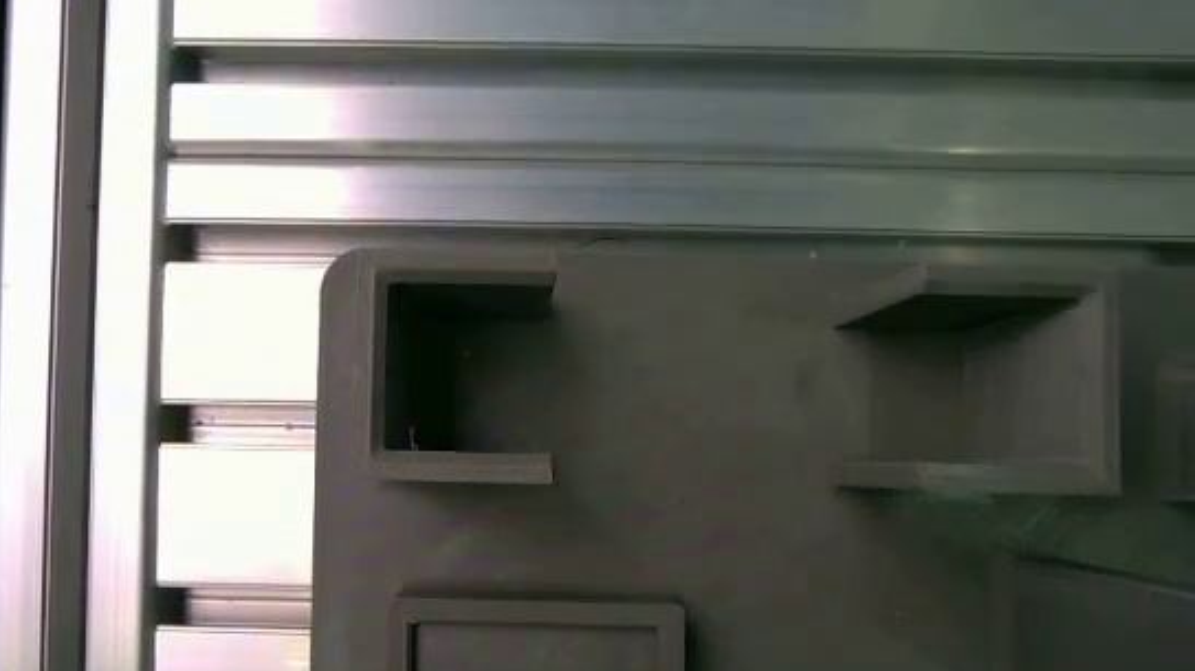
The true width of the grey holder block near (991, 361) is five centimetres.
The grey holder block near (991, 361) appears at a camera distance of seventeen centimetres.
